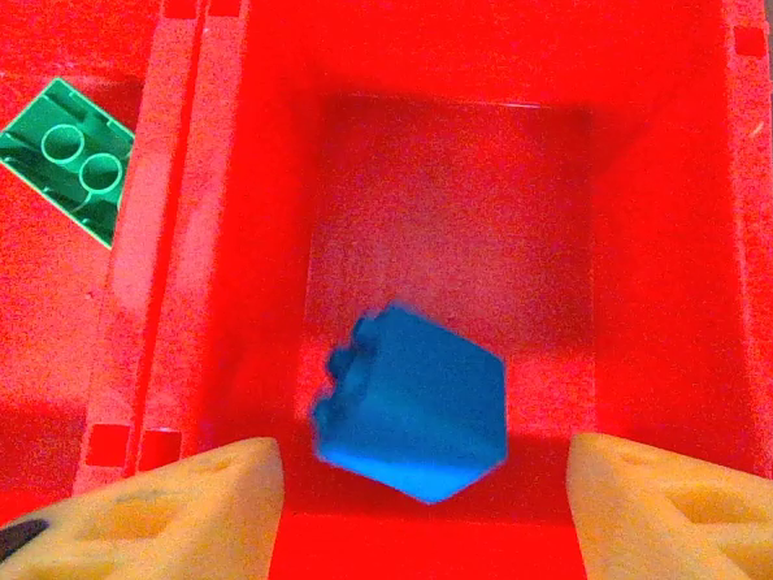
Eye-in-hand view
Question: On the wrist camera, does the arm need to shift up or down to be pointed dead at the red tray at (512, 145)?
Answer: Up.

Question: How much should the end effector move right or left, up or down, and forward or back to get to the green lego at (65, 145)? A rough figure will do.
Answer: Left 11 cm; up 4 cm; forward 9 cm.

Question: Estimate how far from the lens the red tray at (512, 145) is. A rough figure will do.
Answer: About 18 cm.

Question: Estimate how far the red tray at (512, 145) sits to the left or right of the gripper tips. A rough figure will do.
Answer: Right 3 cm.

